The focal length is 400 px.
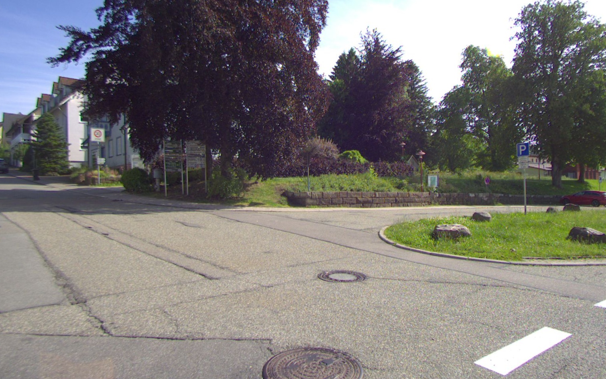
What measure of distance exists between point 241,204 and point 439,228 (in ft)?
35.5

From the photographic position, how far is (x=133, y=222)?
11.8 meters

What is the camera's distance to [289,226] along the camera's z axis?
12031mm

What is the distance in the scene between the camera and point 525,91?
126ft

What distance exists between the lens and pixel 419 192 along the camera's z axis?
25.5m

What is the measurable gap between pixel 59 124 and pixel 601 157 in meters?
59.7

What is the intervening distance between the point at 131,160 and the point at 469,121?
5929cm

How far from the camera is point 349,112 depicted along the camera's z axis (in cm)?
6692

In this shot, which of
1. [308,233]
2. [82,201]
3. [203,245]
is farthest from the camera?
[82,201]

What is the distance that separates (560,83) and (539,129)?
4503 mm

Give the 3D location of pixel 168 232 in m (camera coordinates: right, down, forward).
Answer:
(-3.47, 1.06, 10.26)

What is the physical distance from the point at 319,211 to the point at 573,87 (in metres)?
33.7

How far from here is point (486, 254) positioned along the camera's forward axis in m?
8.39

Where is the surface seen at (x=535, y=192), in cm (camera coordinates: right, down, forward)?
(2310, 29, 3898)

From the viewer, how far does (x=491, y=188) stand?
3618 centimetres

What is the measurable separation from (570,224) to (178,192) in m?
17.1

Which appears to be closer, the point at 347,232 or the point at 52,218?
the point at 347,232

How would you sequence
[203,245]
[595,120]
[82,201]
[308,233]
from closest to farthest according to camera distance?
[203,245]
[308,233]
[82,201]
[595,120]

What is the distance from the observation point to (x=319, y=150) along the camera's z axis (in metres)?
44.2

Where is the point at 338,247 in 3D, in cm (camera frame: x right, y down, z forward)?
(80, 124, 888)

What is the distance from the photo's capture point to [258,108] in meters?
16.0

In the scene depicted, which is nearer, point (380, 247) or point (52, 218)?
point (380, 247)
